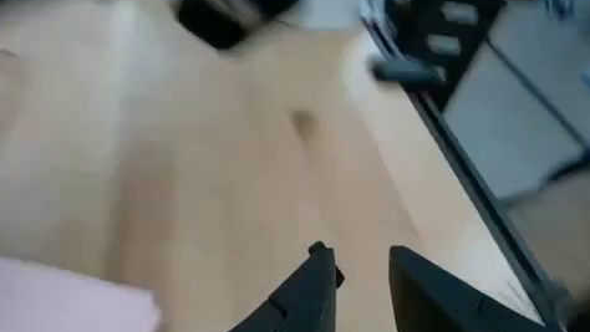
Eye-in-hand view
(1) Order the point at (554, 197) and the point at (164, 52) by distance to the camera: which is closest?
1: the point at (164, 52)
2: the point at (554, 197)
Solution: 1
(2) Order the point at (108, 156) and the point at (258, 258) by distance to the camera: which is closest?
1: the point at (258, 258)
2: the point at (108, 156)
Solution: 1
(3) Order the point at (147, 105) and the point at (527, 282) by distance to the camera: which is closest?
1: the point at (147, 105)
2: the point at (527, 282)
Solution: 2
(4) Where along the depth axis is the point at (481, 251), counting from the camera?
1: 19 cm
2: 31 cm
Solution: 1
